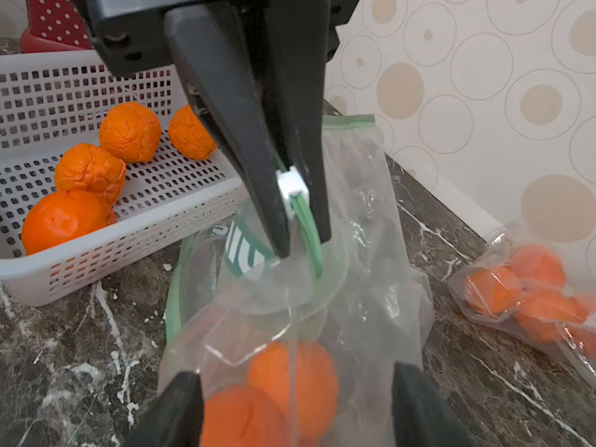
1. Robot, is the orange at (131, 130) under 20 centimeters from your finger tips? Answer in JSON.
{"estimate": false}
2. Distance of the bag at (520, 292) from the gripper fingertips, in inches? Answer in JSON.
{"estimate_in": 17.7}
